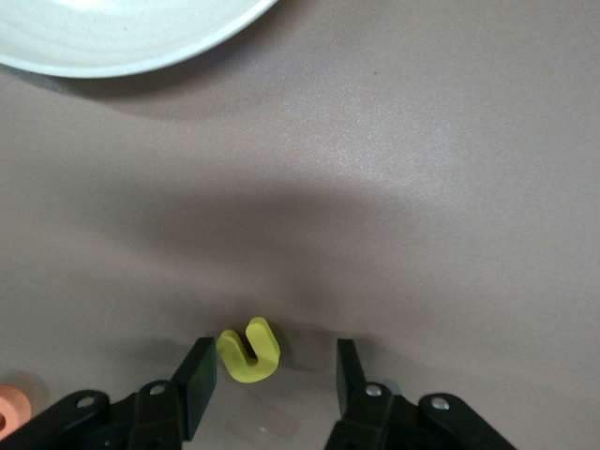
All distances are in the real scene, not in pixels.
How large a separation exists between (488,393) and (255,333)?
0.11m

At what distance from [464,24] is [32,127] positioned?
0.610 ft

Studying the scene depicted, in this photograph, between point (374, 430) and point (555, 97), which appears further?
point (555, 97)

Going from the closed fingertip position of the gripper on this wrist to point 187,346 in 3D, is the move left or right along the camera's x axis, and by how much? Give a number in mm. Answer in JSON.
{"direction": "left", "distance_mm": 42}

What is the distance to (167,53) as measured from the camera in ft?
0.42

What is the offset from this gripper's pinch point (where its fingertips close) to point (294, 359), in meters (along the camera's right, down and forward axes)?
(0.007, 0.000, 0.000)

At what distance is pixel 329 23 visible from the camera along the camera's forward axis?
0.15 metres

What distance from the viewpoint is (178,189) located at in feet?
0.51

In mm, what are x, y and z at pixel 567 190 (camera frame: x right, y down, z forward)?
(112, -15, 151)

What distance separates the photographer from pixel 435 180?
15.2cm

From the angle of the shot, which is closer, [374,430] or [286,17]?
[374,430]

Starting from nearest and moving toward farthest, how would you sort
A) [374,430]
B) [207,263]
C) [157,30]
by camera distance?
[374,430]
[157,30]
[207,263]

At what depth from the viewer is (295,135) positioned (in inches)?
5.98

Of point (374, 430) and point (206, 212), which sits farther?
point (206, 212)

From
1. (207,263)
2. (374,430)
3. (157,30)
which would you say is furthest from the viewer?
(207,263)

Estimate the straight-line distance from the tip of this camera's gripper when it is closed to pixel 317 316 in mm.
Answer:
27

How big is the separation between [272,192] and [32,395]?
149 mm

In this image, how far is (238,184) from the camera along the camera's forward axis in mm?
155

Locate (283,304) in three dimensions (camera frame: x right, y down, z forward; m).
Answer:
(-0.008, 0.034, 0.161)

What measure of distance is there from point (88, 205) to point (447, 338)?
169mm

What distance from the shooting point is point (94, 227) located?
15.9 cm

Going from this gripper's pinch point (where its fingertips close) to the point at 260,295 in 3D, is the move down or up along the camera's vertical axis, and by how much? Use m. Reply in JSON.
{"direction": "up", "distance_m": 0.029}

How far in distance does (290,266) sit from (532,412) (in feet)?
0.42

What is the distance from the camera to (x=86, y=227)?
0.16m

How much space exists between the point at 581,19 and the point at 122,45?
0.18 m

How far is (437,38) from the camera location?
146 mm

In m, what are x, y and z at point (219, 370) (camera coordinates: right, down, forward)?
(-0.038, 0.066, 0.165)
